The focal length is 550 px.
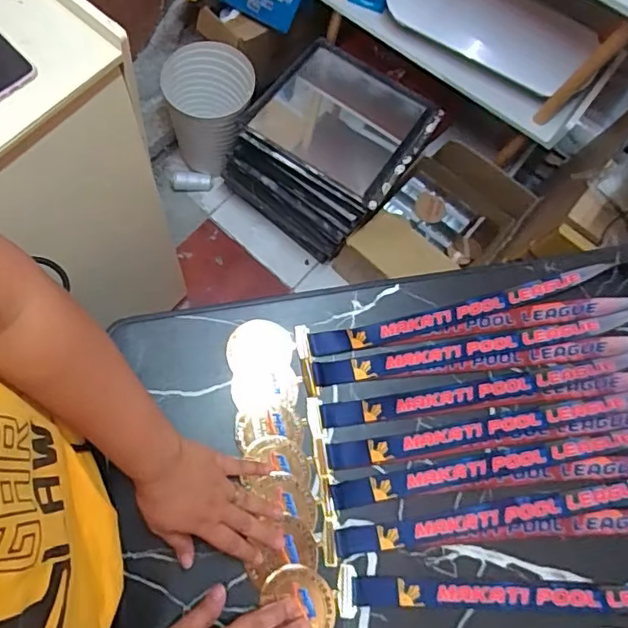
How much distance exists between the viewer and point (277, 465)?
2.033 feet

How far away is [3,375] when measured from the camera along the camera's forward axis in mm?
362

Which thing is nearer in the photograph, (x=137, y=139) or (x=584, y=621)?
(x=584, y=621)

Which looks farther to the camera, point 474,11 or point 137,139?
point 474,11

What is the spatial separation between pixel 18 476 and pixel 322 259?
4.006ft

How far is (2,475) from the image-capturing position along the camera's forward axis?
271 mm

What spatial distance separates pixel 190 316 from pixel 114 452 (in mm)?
224

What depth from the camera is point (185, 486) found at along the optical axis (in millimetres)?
516

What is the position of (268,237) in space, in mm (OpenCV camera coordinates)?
(-135, -221, 1524)

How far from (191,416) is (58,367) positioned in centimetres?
26.4

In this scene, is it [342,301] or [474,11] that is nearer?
[342,301]

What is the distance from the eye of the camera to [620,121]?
4.340 ft

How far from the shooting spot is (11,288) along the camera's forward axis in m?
0.317

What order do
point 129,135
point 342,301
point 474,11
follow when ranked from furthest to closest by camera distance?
point 474,11 → point 129,135 → point 342,301

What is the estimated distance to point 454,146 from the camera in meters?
1.353

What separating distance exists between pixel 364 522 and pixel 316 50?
3.729 ft

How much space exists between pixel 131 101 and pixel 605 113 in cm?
117.6

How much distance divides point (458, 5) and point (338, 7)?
0.276 metres

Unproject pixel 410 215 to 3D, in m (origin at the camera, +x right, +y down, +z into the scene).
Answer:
(0.233, -0.256, 1.393)

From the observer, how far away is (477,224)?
143.3 cm

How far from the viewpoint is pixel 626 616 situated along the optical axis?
65.1 cm

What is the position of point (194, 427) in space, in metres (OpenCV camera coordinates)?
(-0.139, 0.125, 0.628)

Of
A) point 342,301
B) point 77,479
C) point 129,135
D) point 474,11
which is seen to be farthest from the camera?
point 474,11
